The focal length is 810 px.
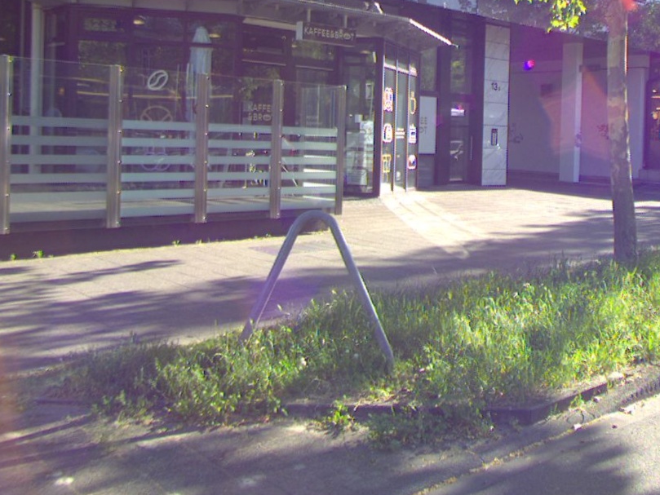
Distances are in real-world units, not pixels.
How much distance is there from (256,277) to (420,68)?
1395cm

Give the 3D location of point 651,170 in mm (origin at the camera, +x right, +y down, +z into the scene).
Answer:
(10888, -2475, 26786)

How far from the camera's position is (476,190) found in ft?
60.7

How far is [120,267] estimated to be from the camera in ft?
27.4

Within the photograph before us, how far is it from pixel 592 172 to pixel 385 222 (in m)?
17.7

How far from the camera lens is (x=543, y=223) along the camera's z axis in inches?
512

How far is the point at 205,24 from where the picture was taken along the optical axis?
1330cm

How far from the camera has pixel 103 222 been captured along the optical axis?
31.5 ft

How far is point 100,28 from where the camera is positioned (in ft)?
42.0

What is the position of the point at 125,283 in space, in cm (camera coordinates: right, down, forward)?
(-186, 30, 761)

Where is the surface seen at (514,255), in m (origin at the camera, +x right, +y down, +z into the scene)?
(2.24, 0.09, 9.79)

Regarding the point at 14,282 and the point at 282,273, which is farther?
the point at 282,273

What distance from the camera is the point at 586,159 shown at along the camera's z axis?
28.5m

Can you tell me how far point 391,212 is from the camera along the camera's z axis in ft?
45.2

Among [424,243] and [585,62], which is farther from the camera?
[585,62]

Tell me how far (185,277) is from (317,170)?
4.04 meters

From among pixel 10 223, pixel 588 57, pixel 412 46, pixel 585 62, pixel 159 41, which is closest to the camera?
pixel 10 223

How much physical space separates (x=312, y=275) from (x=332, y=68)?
8.41 meters

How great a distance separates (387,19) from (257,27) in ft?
8.39

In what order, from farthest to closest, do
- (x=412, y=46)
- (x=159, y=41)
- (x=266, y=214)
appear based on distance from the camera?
(x=412, y=46), (x=159, y=41), (x=266, y=214)

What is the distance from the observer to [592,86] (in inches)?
1108

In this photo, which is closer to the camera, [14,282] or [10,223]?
[14,282]

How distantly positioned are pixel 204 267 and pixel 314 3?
6831mm
